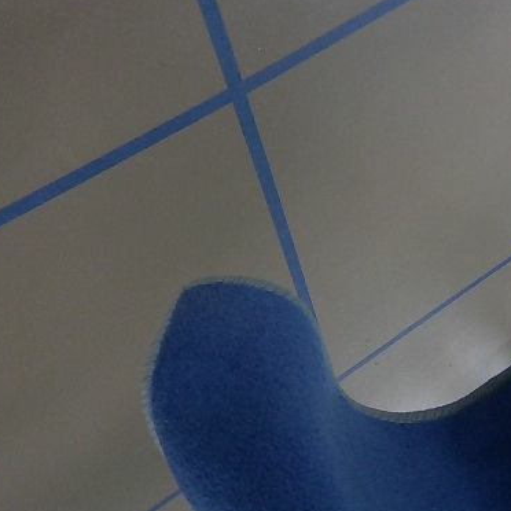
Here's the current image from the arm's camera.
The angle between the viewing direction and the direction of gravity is 51 degrees.
